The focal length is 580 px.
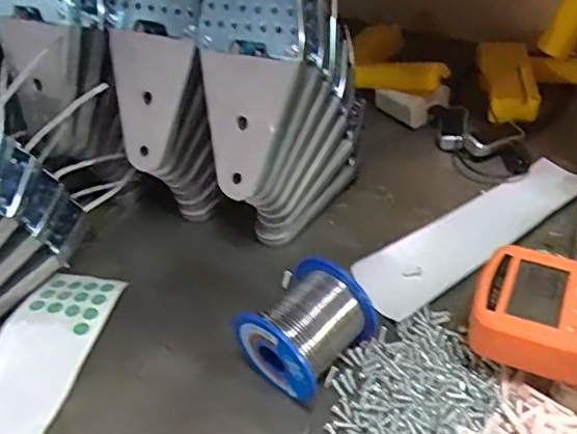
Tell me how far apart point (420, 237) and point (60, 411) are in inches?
10.70

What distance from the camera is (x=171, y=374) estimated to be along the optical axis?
38.0 centimetres

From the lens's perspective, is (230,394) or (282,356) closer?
(282,356)

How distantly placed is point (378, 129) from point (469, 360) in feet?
0.867

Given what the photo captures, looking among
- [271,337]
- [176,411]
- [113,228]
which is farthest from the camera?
[113,228]

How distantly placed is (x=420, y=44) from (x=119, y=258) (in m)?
0.392

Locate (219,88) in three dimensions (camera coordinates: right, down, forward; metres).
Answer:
(-0.043, -0.081, 0.376)

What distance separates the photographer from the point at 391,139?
0.544 meters

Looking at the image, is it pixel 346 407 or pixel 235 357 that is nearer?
pixel 346 407

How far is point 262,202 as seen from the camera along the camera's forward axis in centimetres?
40.5

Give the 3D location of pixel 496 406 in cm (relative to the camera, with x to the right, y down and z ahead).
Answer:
(11.9, 10.9, 32.1)

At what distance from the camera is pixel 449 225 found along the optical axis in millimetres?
440

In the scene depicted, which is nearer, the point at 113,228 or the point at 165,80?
the point at 165,80

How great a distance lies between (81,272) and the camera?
442 millimetres

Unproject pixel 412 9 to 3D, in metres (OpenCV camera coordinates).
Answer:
(0.136, -0.226, 0.637)

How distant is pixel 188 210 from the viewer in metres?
0.469

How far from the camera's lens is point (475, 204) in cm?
45.6

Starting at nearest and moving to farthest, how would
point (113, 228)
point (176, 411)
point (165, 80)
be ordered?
1. point (176, 411)
2. point (165, 80)
3. point (113, 228)

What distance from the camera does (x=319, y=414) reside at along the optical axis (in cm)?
33.8

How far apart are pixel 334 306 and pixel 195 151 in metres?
0.166

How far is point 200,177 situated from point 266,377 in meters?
0.174

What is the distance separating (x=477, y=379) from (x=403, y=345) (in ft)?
0.168

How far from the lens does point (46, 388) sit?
1.211ft
